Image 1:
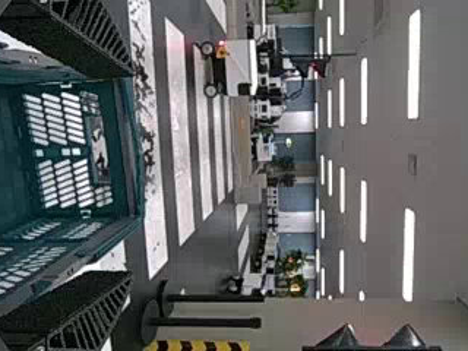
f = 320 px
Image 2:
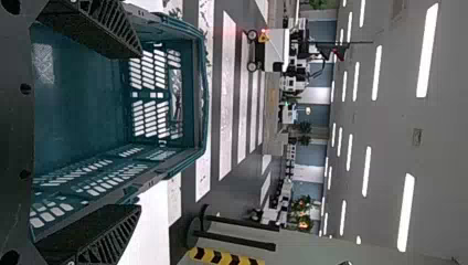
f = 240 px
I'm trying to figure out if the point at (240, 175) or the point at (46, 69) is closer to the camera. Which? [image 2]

The point at (46, 69).

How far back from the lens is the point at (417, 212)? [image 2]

3.31 metres.

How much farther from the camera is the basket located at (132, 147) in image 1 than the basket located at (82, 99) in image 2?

0.09 metres.

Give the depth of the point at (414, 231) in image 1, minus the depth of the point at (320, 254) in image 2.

1.26 metres.

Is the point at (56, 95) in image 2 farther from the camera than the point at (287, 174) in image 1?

Nope.

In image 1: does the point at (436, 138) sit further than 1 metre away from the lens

Yep.

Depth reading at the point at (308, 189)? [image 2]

13.95 metres.

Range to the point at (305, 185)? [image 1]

13.95 metres.

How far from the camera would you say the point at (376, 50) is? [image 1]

5.26 metres.

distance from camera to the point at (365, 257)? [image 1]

6.28 metres.

